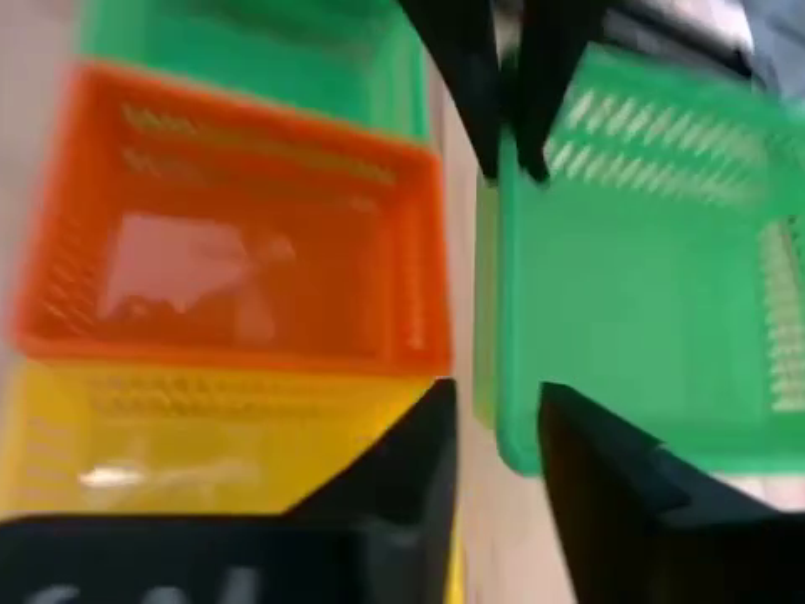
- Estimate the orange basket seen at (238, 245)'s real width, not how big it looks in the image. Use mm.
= 151
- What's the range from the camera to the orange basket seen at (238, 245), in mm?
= 268
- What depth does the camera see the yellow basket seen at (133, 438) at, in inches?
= 8.7
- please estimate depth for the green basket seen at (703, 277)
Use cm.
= 23.8
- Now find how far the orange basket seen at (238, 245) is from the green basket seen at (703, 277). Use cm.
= 21.9
